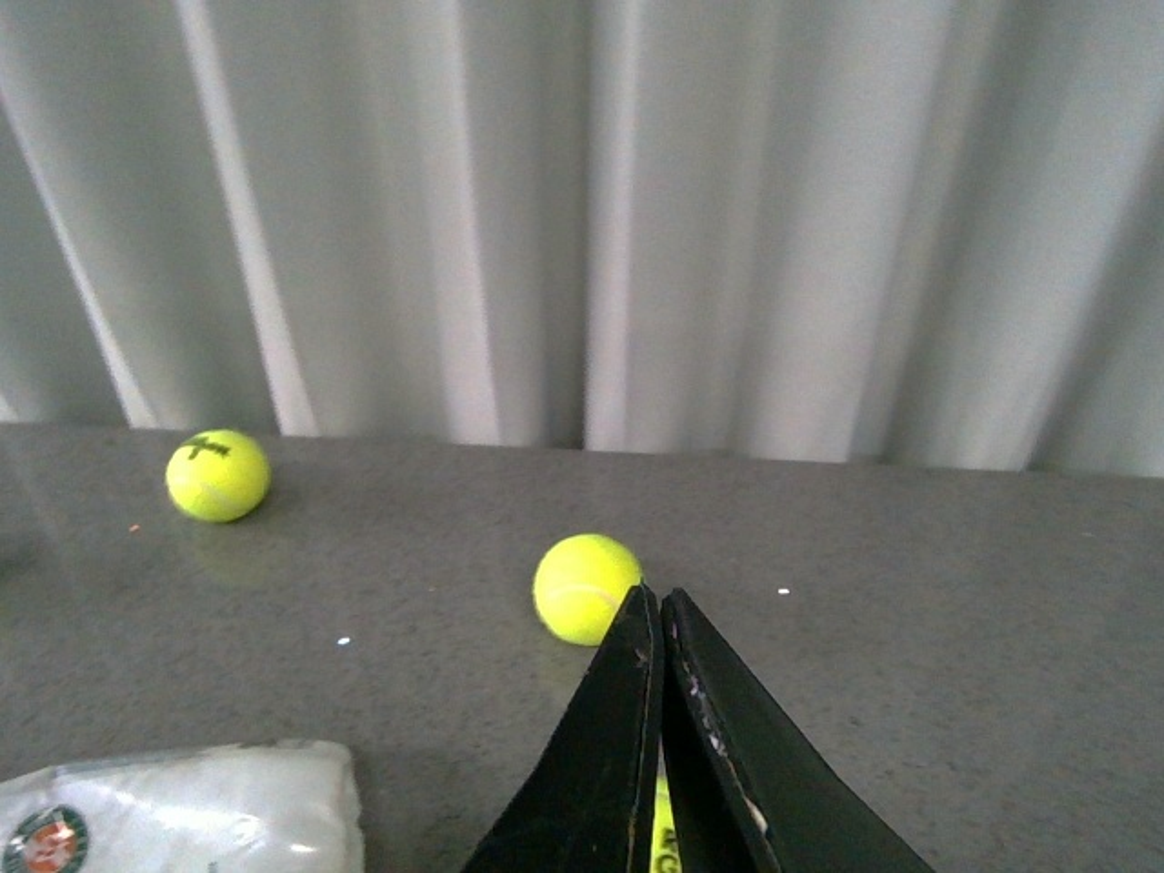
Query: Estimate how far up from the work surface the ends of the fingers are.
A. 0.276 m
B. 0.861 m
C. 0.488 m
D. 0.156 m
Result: A
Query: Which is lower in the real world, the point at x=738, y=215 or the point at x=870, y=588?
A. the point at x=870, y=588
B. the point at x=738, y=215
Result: A
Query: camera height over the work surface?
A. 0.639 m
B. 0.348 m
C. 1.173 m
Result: B
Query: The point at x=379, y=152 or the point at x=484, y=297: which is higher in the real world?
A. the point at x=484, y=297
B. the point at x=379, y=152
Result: B
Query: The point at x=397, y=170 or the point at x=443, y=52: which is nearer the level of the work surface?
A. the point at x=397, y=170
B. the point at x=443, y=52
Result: A
